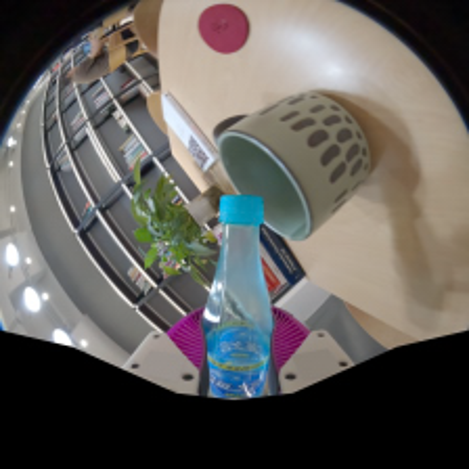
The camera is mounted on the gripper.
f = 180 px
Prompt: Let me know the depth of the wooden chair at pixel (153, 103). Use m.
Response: 0.600

